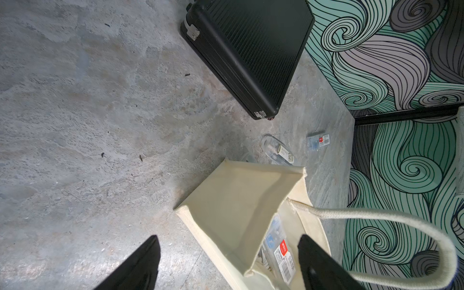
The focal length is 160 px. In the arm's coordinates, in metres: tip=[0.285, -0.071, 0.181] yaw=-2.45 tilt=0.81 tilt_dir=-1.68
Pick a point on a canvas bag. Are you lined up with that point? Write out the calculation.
Canvas bag: pixel (228, 212)
Going straight down, the gripper lands at: (155, 191)
Offset right in the image: about 0.060 m
Offset up in the image: about -0.015 m
Image right, in the arm's axes = (cos(yaw), sin(yaw)) = (cos(-2.45), sin(-2.45)) = (-0.770, -0.638)
Image up, in the arm's axes = (-sin(yaw), cos(yaw)) = (0.638, -0.770)
Move = offset right * image right + offset up * image up = 0.060 * (-0.770, -0.638) + (-0.015) * (0.638, -0.770) = (-0.056, -0.027) m
New position = tip + move = (0.285, -0.071) + (-0.056, -0.027) = (0.229, -0.098) m
Distance to move = sqrt((-0.056)^2 + (-0.027)^2) = 0.062 m
Lined up (within 0.02 m)? 0.062 >= 0.02, so no
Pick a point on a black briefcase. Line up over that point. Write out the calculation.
Black briefcase: pixel (247, 37)
Going straight down, the gripper lands at: (155, 191)
Offset right in the image: about 0.120 m
Offset up in the image: about 0.231 m
Image right, in the arm's axes = (cos(yaw), sin(yaw)) = (cos(-2.45), sin(-2.45)) = (-0.770, -0.638)
Image up, in the arm's axes = (-sin(yaw), cos(yaw)) = (0.638, -0.770)
Move = offset right * image right + offset up * image up = 0.120 * (-0.770, -0.638) + 0.231 * (0.638, -0.770) = (0.055, -0.254) m
New position = tip + move = (0.285, -0.071) + (0.055, -0.254) = (0.340, -0.325) m
Distance to move = sqrt(0.055^2 + (-0.254)^2) = 0.260 m
Lined up to begin with (within 0.02 m)? 0.260 >= 0.02, so no
